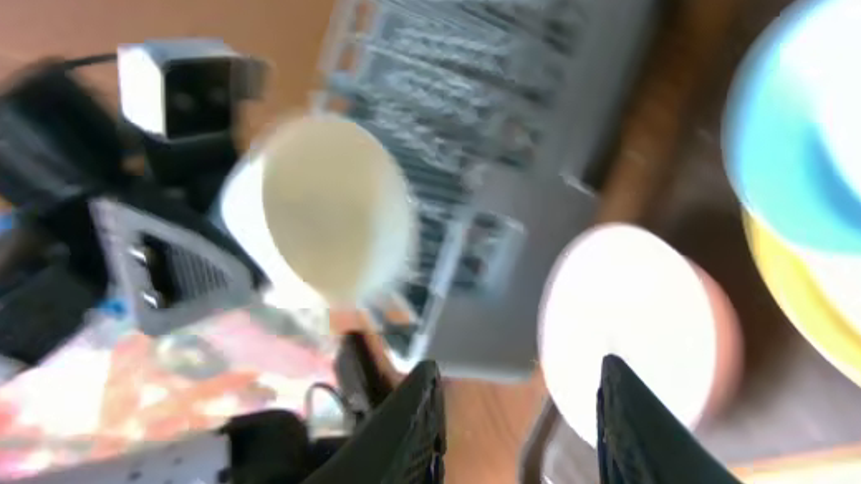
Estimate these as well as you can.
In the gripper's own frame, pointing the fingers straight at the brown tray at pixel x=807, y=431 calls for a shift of 13.9 cm to the right and 12.8 cm down.
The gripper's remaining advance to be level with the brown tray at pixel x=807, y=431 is 11.3 cm.
